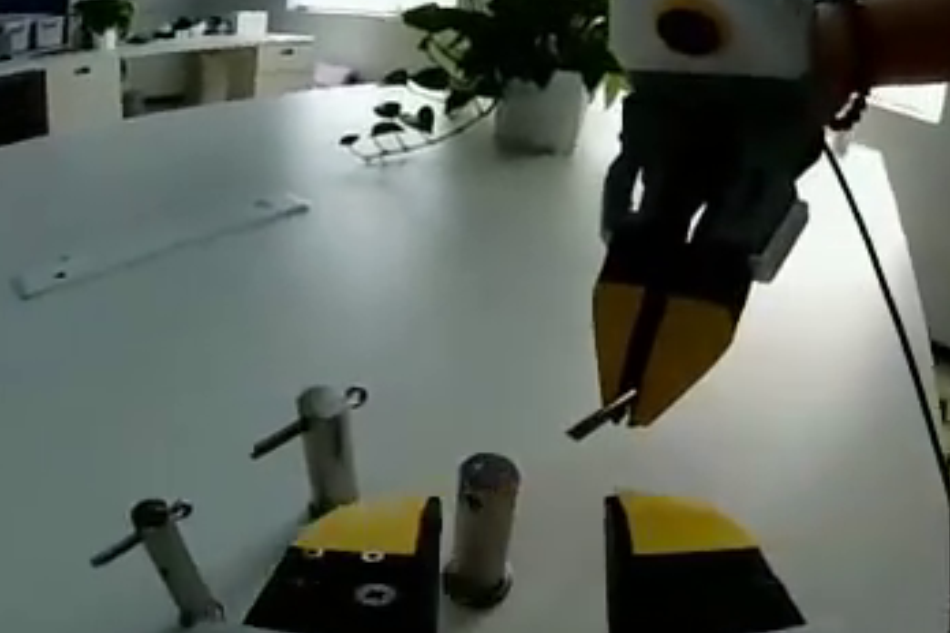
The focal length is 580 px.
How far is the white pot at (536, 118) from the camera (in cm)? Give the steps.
Physical size ≈ 12.5 cm
Edge pixels: (498, 113), (582, 113)
Size in pixels = 582 - 498 = 84 px
Distance = focal length * physical size / size in pixels = 580 * 12.5 / 84 = 86.3 cm
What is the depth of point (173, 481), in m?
0.21
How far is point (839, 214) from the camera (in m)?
0.78
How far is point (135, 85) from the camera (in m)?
3.53
